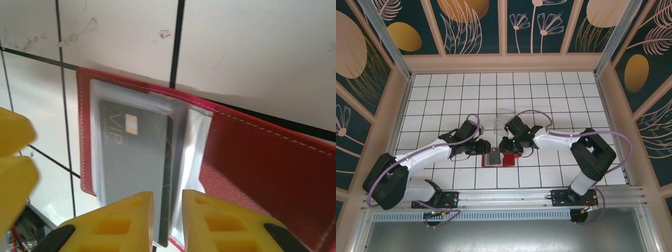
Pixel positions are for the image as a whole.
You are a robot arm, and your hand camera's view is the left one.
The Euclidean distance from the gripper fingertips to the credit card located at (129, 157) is 4.8 centimetres.
